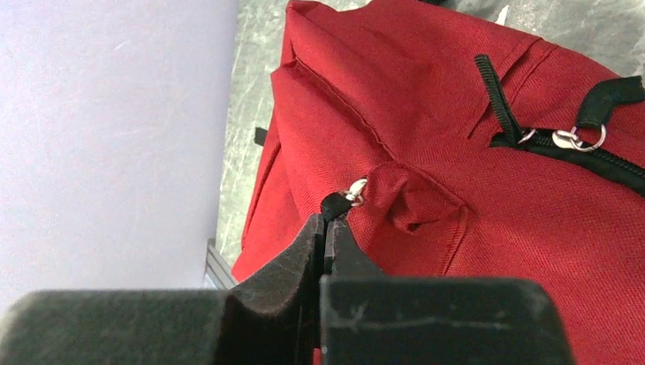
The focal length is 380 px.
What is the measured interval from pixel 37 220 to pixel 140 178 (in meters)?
0.155

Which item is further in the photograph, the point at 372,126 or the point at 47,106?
the point at 47,106

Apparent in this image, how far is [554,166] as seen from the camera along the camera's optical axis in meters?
0.175

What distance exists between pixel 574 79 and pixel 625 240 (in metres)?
0.085

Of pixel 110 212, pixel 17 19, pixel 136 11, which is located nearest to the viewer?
pixel 17 19

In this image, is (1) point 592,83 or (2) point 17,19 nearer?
(1) point 592,83

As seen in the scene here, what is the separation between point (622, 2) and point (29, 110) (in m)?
0.686

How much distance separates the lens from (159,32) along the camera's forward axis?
0.616m

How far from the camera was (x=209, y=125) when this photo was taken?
27.73 inches

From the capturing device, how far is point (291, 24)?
28.7 centimetres

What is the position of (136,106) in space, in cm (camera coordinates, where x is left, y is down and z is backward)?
(29.9, -12.3, -63.3)

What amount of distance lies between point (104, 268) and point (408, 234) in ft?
2.171

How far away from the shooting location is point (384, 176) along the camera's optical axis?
0.191 metres

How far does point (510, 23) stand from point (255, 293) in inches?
10.77

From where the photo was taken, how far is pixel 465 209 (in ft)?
0.600

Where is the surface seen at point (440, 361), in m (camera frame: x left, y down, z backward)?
(-0.009, 0.014, -0.029)

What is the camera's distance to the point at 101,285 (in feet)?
2.270

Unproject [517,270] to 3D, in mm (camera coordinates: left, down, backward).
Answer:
(-87, 39, -165)

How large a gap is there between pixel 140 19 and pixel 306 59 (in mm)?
447

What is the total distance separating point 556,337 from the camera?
0.030 meters

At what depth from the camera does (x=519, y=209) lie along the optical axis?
171 mm

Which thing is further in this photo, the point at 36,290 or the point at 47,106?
the point at 36,290

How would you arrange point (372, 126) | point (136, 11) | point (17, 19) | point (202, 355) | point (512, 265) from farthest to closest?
point (136, 11), point (17, 19), point (372, 126), point (512, 265), point (202, 355)
